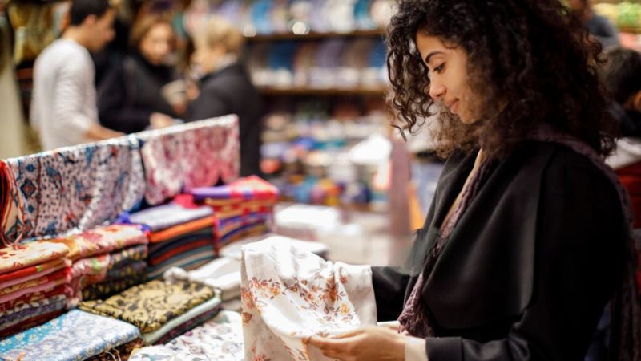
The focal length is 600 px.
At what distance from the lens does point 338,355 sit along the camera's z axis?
4.09 ft

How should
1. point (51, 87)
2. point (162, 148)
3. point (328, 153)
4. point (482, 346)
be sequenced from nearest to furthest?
point (482, 346) < point (162, 148) < point (51, 87) < point (328, 153)

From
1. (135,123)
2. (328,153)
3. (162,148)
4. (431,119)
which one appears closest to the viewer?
(431,119)

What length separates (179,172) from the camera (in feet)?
7.46

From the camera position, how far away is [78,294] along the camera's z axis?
1738mm

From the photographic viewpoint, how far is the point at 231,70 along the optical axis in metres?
3.54

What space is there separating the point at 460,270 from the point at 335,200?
3.80 metres

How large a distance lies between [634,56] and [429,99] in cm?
125

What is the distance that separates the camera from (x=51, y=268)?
1613 millimetres

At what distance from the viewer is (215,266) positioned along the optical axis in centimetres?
215

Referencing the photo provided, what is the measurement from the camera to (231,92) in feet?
11.4

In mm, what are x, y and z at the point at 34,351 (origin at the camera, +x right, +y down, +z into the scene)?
(-705, 421, 1481)

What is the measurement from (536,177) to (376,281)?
54 centimetres

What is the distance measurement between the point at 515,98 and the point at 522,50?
92 millimetres

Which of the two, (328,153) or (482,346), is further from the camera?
(328,153)

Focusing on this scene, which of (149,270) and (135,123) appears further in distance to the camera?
(135,123)

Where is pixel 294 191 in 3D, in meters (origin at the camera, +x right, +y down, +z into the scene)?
(-0.23, 0.09, 5.25)

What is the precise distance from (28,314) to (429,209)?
1.10 m

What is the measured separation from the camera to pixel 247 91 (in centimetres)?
356

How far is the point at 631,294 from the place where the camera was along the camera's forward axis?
1.21m

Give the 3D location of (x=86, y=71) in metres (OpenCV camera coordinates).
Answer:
(-1.28, -0.59, 3.28)

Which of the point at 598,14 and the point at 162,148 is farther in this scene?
the point at 598,14

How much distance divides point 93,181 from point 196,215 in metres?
0.39
